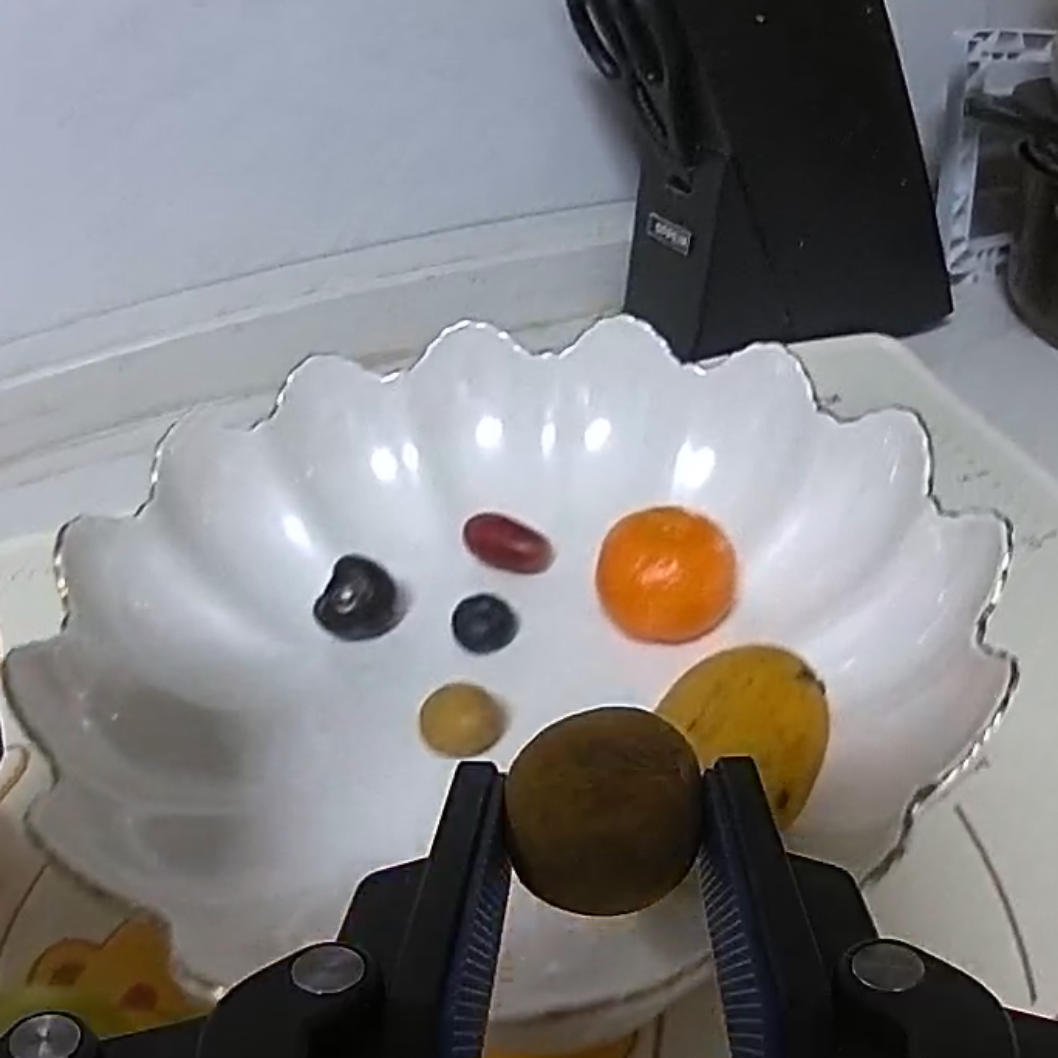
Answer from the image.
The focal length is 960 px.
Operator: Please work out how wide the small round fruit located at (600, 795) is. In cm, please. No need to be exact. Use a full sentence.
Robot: The small round fruit located at (600, 795) has a width of 2cm.
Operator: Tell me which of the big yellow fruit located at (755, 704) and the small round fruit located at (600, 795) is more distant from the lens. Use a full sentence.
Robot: Of the two, the big yellow fruit located at (755, 704) and the small round fruit located at (600, 795), the farther is the big yellow fruit.
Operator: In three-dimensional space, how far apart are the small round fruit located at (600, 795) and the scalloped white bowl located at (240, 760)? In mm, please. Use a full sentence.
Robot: Taking depth into account, the small round fruit located at (600, 795) and the scalloped white bowl located at (240, 760) are 205mm apart.
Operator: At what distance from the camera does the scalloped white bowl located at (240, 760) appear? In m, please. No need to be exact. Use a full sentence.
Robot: The scalloped white bowl located at (240, 760) has a depth from the camera of 0.28m.
